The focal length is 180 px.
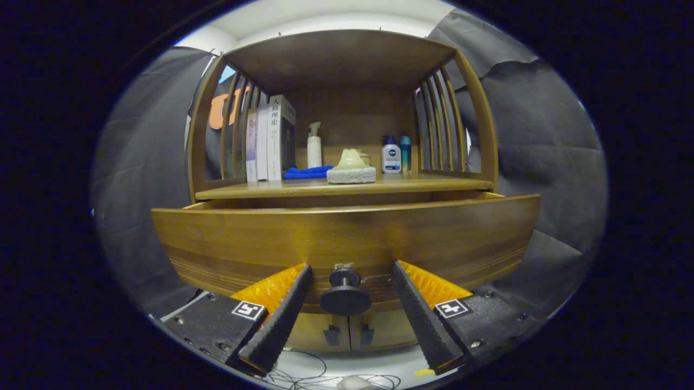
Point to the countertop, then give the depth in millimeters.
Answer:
[347,188], 223 millimeters

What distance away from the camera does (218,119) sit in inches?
27.85

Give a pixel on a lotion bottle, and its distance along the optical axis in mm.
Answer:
(391,154), 527 mm

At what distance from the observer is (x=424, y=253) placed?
0.15 meters

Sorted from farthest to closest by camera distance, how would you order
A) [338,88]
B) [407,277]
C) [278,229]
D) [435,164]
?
[338,88]
[435,164]
[278,229]
[407,277]

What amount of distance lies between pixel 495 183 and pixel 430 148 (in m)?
0.28

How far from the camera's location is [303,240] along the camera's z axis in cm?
13.7

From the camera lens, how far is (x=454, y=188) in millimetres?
230

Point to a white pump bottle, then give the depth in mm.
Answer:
(314,145), 508 mm

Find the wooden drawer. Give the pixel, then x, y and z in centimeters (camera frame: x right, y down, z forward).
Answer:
(347, 238), at (-0.4, 3.9, 13.9)

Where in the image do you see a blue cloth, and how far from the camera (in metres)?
[306, 172], 0.423 metres

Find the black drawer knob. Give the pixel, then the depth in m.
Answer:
[345,294], 0.103 m

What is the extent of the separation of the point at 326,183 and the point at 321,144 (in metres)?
0.33

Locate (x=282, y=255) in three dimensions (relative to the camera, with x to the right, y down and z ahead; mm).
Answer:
(-62, 60, 139)

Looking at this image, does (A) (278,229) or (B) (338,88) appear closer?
(A) (278,229)

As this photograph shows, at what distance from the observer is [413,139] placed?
55.9cm

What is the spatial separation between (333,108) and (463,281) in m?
0.64

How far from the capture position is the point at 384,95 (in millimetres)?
526

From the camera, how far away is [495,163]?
0.22 m

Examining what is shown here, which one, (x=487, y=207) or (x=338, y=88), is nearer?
(x=487, y=207)

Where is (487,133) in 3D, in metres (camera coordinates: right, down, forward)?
(0.250, -0.134, 0.224)

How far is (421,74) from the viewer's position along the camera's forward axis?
380 mm

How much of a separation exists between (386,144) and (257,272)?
1.729 ft
